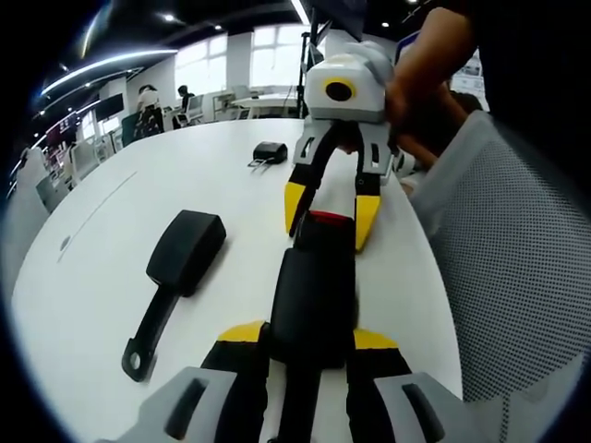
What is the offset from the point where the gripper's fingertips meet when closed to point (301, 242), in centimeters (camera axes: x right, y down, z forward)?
(-0.6, -5.2, 3.1)

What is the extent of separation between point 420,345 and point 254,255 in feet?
0.510

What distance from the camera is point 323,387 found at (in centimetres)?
9.2

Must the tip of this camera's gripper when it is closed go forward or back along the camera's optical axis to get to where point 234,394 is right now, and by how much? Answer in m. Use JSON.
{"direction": "back", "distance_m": 0.070}

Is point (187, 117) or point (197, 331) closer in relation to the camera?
point (197, 331)

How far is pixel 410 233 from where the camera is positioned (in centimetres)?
19.6

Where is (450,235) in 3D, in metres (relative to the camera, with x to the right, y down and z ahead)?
(0.175, 0.002, 0.187)

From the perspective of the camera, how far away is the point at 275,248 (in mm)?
171

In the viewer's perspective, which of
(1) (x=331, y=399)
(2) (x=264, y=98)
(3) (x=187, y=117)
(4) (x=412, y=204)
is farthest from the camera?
(3) (x=187, y=117)

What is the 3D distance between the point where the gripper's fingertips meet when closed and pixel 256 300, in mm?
44

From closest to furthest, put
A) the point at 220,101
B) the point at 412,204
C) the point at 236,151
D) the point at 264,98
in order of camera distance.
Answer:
the point at 412,204, the point at 236,151, the point at 264,98, the point at 220,101

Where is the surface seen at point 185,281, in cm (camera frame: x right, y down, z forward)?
(-8.9, 3.6, 12.3)

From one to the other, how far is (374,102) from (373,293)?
0.521ft

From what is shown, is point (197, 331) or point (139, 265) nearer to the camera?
point (197, 331)

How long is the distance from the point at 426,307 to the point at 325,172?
0.227 meters

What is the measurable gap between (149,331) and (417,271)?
233 mm

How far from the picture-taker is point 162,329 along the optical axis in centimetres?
10.5

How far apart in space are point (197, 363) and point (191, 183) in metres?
0.248

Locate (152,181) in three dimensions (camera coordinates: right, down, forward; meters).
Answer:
(-0.274, -0.096, 0.265)

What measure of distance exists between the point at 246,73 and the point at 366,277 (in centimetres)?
433.8

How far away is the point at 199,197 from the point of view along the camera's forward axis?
225 millimetres

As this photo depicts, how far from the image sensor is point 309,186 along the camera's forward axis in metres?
0.185

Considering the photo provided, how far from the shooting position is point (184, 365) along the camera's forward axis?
91 mm

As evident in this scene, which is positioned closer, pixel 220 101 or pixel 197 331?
pixel 197 331

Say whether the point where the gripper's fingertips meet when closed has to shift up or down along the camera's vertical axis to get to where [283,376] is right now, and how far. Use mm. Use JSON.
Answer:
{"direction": "down", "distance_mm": 28}

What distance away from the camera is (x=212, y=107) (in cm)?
299.8

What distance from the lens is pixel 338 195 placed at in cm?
23.8
